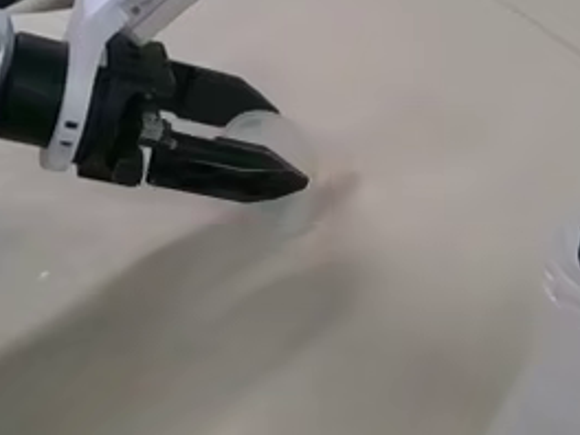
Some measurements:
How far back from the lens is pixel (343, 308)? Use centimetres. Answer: approx. 38.2 cm
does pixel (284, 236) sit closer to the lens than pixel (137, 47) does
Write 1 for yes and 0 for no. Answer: 0
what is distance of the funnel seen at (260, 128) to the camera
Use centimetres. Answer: approx. 45.4 cm
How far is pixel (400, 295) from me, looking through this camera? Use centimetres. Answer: approx. 38.9 cm
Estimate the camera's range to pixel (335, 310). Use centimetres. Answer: approx. 38.1 cm
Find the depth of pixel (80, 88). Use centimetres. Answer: approx. 35.8 cm
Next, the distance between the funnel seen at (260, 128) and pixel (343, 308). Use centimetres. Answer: approx. 11.9 cm
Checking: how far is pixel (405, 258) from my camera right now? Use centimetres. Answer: approx. 41.0 cm
